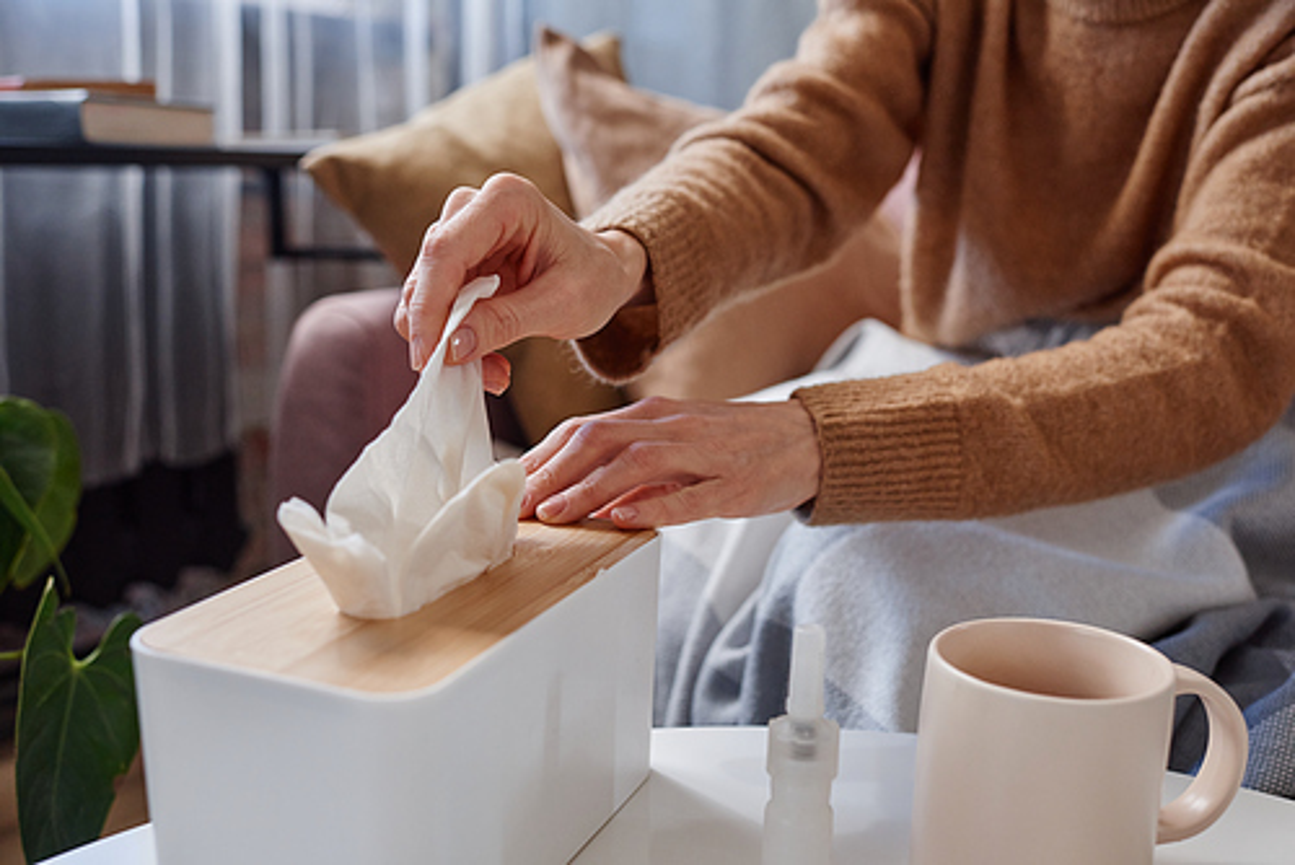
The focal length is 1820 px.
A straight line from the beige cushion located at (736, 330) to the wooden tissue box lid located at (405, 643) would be 0.94 meters long.
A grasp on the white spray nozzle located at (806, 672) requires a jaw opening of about 0.01 meters.
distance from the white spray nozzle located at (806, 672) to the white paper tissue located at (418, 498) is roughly 0.17 meters
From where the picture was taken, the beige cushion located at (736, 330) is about 1.57 meters away.
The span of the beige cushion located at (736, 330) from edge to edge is 0.37 meters.
